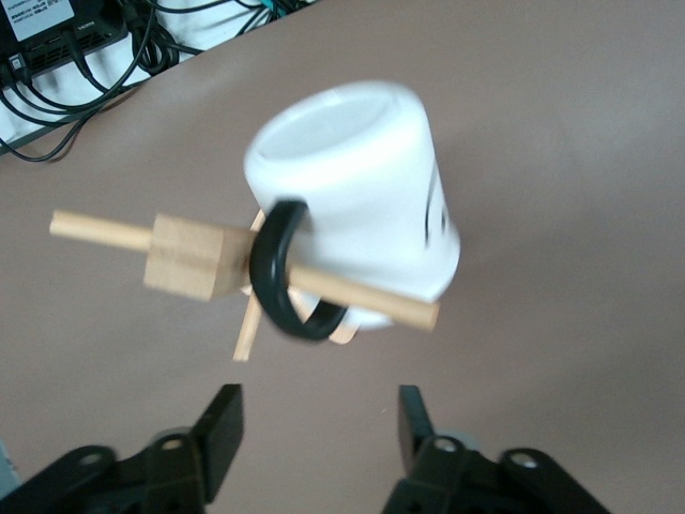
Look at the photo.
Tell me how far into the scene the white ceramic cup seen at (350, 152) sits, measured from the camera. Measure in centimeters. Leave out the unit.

15.5

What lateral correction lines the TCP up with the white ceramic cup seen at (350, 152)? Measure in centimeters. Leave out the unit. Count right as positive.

1.2

